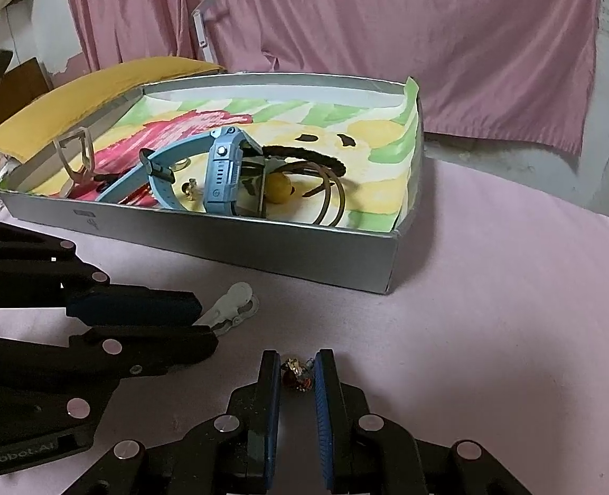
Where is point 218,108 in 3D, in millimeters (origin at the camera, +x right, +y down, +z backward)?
(-95, -158, -334)

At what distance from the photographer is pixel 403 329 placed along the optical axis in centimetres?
13.6

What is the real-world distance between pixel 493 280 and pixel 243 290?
0.425 ft

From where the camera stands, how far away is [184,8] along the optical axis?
3.473ft

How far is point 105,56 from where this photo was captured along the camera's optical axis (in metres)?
1.399

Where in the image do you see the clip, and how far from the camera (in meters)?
[232, 305], 0.140 meters

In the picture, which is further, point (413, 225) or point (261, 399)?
point (413, 225)

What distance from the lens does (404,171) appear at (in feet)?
0.660

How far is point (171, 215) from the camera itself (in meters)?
0.145

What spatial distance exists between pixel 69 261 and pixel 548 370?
228 millimetres

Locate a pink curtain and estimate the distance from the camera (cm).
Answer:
(343, 17), 98.6 cm

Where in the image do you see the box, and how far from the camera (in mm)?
(290, 255), 144 mm

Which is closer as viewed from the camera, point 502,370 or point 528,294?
point 502,370

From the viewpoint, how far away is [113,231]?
176mm

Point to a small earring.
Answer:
(297, 375)

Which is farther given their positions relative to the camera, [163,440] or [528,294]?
[528,294]

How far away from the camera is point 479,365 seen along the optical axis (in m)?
0.120

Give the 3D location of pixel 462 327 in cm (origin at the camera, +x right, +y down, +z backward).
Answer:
(7.4, 3.6, -13.4)

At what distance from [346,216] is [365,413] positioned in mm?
119

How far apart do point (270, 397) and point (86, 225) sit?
17.5cm

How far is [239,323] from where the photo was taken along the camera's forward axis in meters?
0.141
